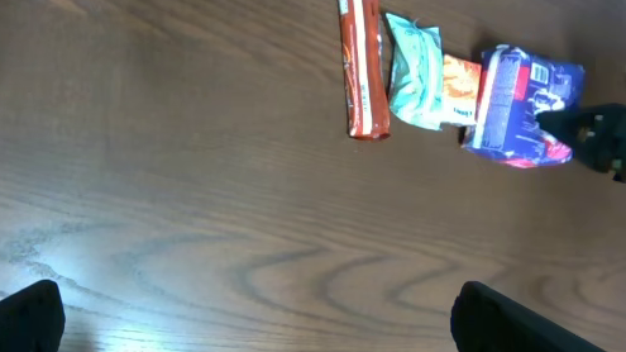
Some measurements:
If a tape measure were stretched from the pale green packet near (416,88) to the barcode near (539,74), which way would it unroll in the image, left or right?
Right
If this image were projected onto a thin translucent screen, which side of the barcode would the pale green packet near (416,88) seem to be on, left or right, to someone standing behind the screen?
Right
